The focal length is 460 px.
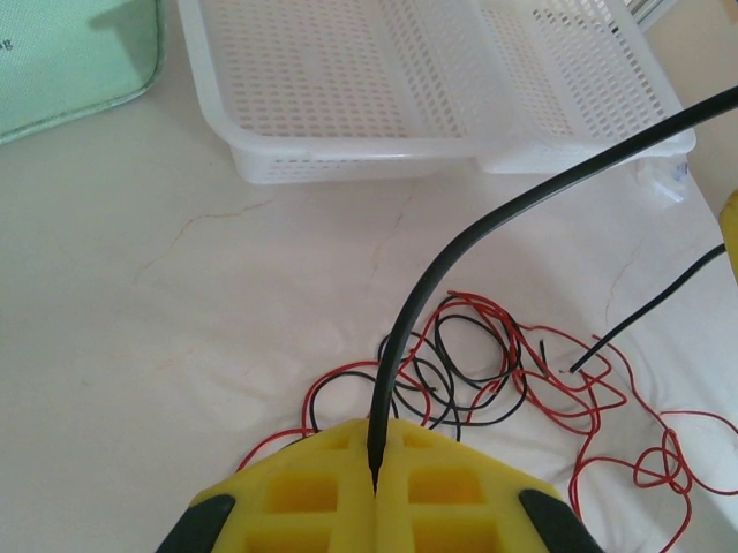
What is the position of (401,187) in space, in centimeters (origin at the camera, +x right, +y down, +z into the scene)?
(3.2, -8.8, 45.0)

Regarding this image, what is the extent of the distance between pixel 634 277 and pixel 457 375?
0.287 meters

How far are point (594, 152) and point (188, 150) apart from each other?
36.0 centimetres

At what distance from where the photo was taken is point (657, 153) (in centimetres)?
45.7

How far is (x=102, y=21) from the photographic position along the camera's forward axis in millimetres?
292

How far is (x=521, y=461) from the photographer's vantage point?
1.262 feet

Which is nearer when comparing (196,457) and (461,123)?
(196,457)

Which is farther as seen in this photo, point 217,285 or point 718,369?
point 718,369

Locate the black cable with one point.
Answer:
(461, 242)

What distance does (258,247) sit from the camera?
0.370 m

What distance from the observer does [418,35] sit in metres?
0.474

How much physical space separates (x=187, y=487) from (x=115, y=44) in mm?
306

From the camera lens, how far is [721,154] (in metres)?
0.682

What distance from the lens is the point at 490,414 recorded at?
0.390 meters

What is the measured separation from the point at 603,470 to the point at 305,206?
36.2 centimetres

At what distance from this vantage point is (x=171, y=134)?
37.9cm

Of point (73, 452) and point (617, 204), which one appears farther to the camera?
point (617, 204)

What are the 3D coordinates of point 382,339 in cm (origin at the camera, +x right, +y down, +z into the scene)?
(1.0, 5.3, 38.0)
